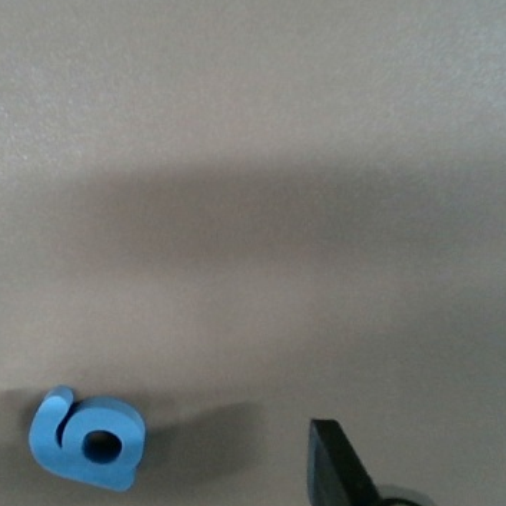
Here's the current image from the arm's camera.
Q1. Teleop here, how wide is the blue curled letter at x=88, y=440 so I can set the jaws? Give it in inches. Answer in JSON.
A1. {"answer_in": 1.3}

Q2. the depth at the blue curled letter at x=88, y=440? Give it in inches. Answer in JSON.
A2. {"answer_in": 6.5}

